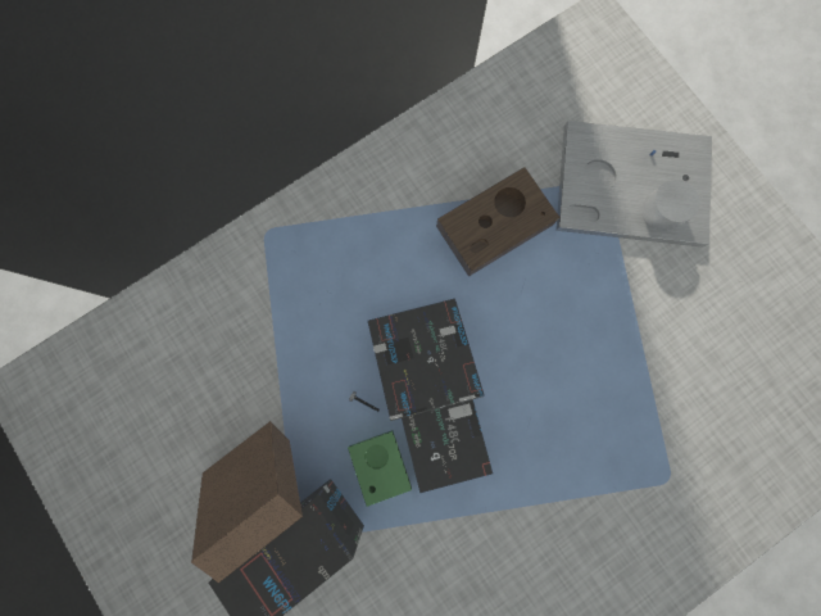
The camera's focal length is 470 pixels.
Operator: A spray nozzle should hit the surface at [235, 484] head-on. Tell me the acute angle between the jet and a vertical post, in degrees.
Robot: 58
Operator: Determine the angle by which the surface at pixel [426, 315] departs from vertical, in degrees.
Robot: 79
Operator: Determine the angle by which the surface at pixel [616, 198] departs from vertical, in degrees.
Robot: 90
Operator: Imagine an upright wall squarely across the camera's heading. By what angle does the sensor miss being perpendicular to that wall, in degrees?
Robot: 9
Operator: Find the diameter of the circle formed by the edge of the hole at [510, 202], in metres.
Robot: 0.04
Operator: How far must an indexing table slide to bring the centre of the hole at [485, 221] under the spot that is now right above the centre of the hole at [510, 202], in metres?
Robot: 0.04
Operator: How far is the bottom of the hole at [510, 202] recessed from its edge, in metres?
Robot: 0.02
